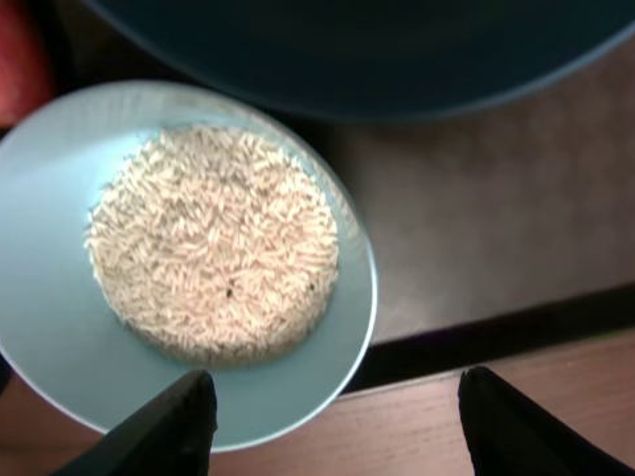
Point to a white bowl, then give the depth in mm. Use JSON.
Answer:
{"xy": [19, 265], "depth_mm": 137}

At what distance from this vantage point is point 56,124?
0.379ft

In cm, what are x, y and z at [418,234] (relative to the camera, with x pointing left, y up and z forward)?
(-4.0, 0.1, 16.9)

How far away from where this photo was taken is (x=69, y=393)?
0.483 feet

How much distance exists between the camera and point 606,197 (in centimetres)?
16.2

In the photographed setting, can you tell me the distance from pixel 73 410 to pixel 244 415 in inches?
2.20

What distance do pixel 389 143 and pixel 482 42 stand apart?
4.5 cm

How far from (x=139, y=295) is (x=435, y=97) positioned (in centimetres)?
12.8

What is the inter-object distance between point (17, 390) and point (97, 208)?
11.3 cm

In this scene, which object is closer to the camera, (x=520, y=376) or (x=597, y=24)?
(x=597, y=24)

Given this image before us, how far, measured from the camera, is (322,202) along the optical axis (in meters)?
0.154

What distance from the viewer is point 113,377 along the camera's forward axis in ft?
0.525

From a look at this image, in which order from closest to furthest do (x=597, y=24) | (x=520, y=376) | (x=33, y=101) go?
1. (x=597, y=24)
2. (x=33, y=101)
3. (x=520, y=376)

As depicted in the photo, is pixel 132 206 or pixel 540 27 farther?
pixel 132 206

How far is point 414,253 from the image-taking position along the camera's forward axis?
0.172 m

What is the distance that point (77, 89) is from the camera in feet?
0.509

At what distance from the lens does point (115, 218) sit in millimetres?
157

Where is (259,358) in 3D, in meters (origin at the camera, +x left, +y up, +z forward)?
(0.023, -0.048, 0.171)
